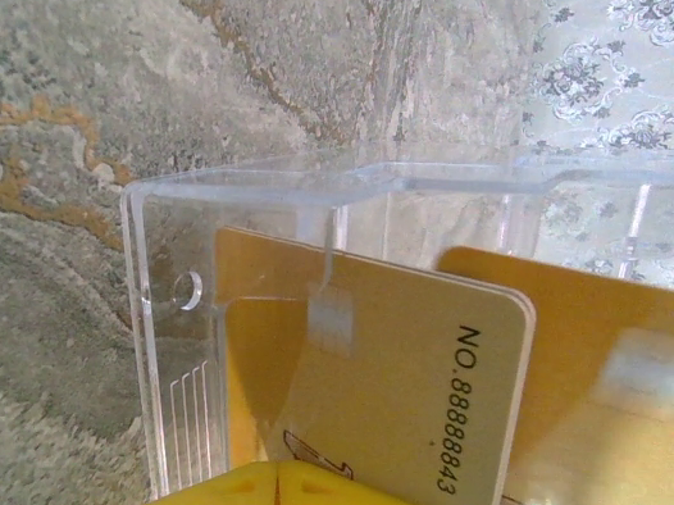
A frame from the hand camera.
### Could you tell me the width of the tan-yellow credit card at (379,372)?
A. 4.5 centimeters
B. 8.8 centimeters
A

